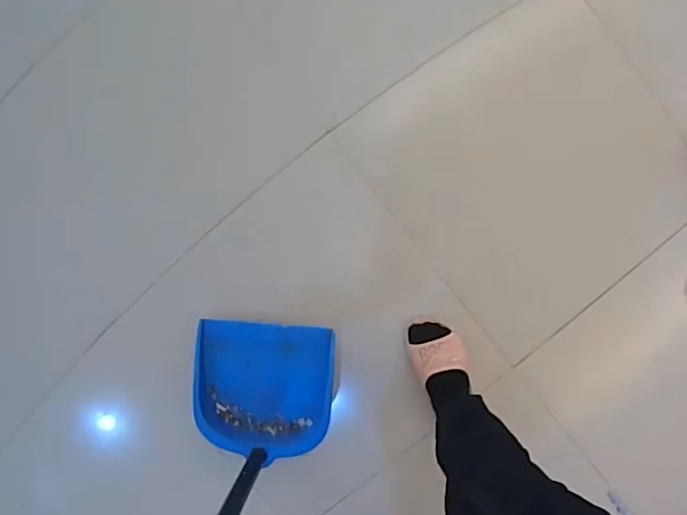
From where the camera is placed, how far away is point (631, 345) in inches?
43.83

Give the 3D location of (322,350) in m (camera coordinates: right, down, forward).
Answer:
(-0.042, 0.173, 1.089)

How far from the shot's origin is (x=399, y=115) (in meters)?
1.150

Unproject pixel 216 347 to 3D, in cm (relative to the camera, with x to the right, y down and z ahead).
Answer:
(-25.4, 16.9, 111.9)

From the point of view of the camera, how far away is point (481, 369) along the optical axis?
1.146 meters

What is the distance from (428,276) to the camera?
1.148 meters

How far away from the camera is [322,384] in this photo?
3.533 feet

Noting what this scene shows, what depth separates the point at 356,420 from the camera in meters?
1.168

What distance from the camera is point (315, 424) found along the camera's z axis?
107.8 centimetres

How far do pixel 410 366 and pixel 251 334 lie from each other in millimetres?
320

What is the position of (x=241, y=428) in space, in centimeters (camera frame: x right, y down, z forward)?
(-21.3, 33.0, 111.4)

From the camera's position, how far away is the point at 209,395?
1111 mm

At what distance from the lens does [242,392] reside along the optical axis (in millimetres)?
1103

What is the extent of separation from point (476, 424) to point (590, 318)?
1.321ft
